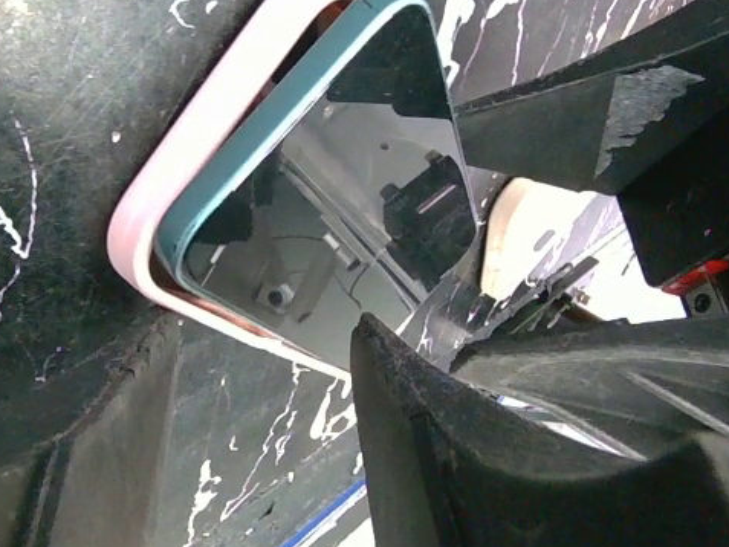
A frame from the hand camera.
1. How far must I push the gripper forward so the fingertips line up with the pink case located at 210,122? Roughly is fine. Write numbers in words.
Thirteen millimetres.
